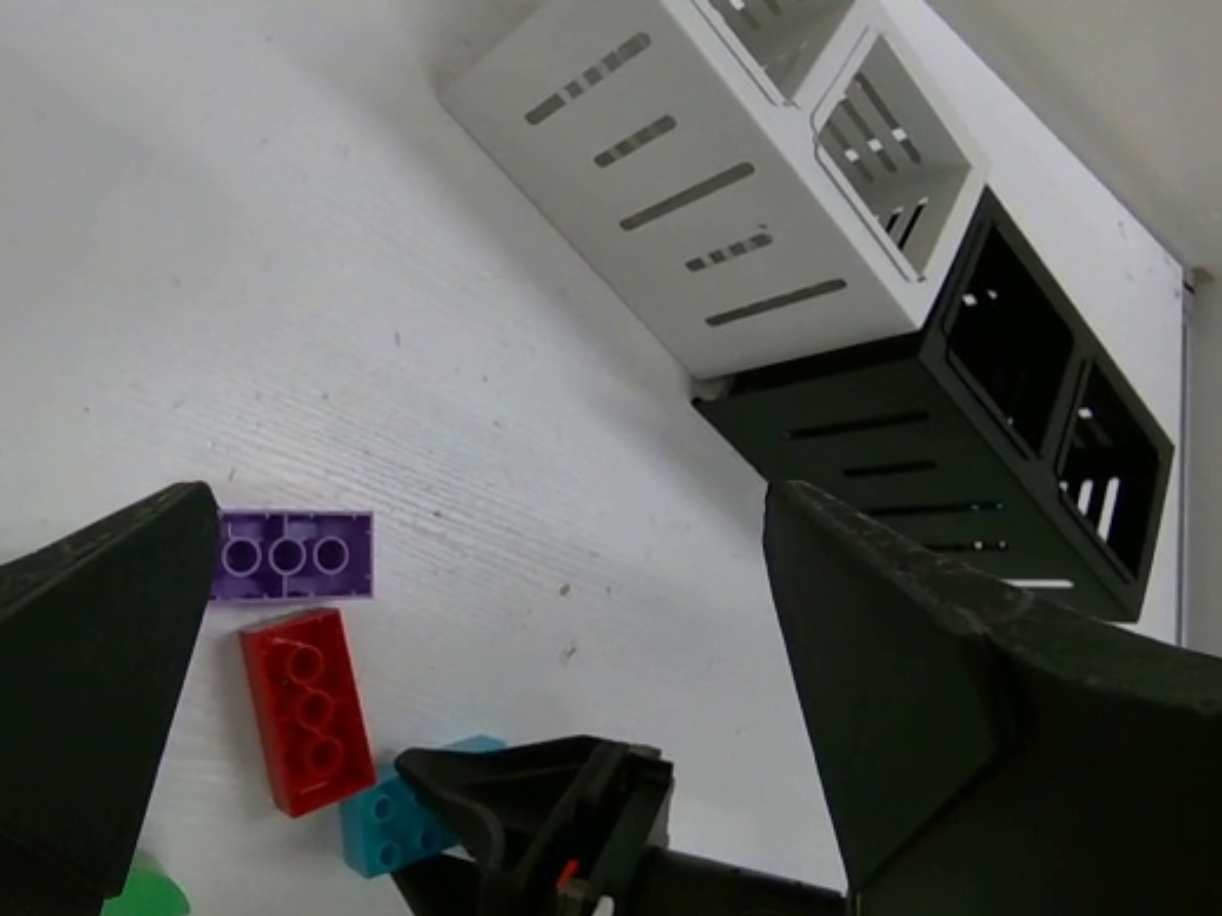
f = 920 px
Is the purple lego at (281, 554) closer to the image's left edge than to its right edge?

yes

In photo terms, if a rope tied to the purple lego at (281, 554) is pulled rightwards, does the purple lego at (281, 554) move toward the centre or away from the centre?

toward the centre

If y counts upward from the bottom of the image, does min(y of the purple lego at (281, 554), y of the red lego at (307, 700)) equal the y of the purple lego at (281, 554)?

no

